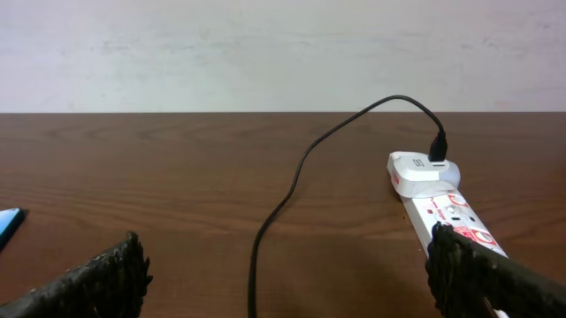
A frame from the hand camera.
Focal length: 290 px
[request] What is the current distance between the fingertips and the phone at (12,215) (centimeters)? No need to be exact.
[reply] approx 42 cm
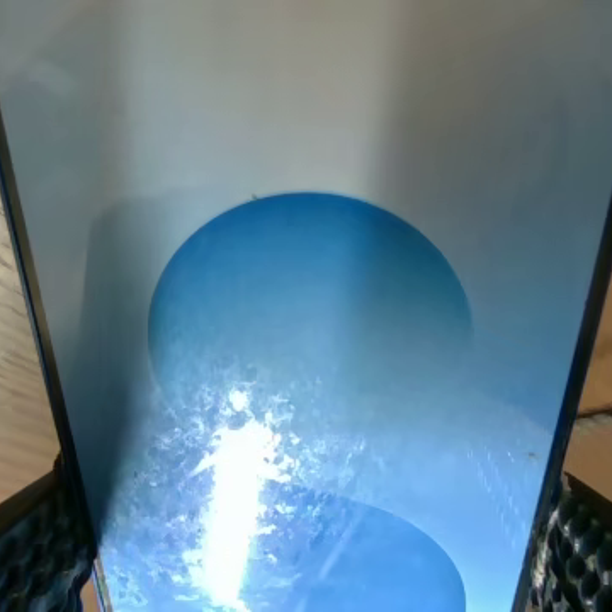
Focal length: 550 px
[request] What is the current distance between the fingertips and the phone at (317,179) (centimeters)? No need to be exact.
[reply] approx 6 cm
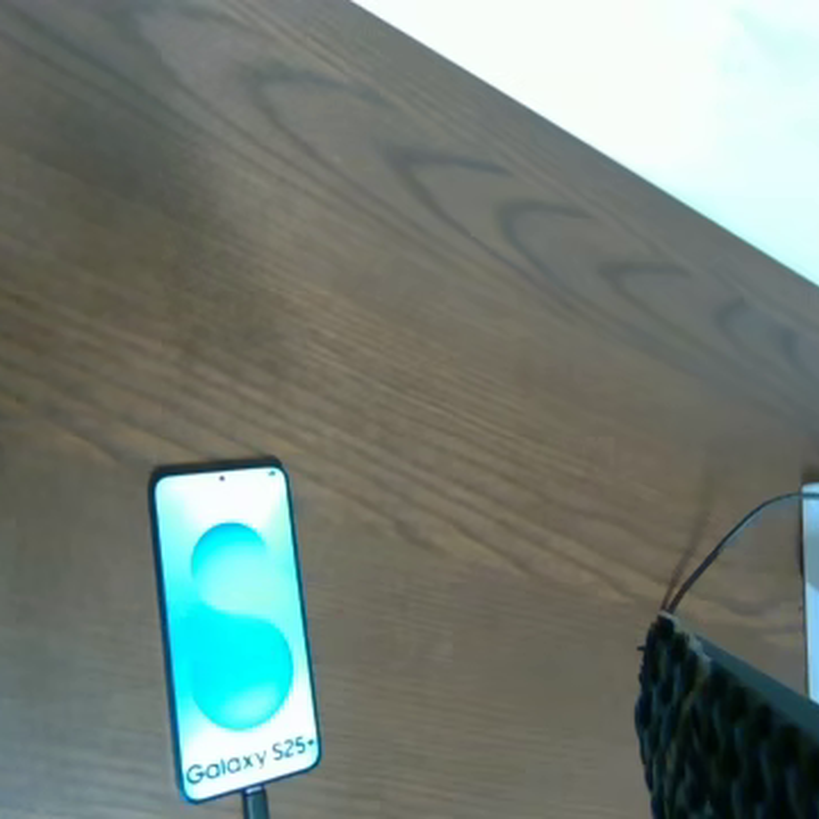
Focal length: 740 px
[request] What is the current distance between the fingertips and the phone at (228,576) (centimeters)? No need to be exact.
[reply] approx 29 cm
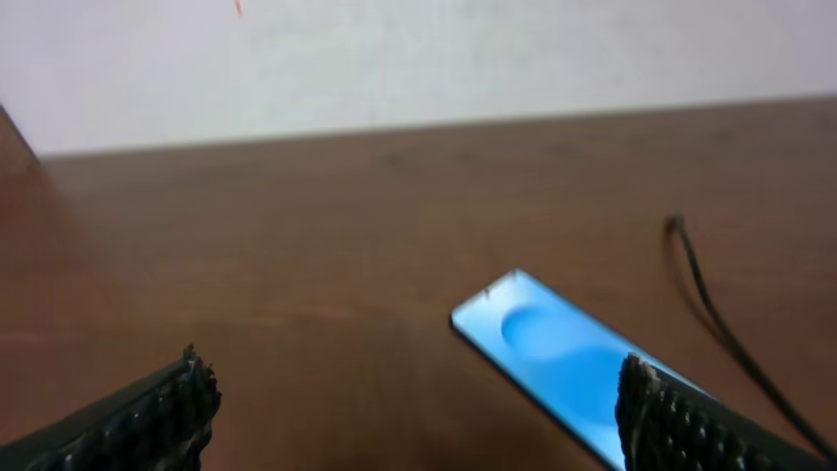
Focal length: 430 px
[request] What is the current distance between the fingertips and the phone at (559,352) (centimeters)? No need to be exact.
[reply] approx 20 cm
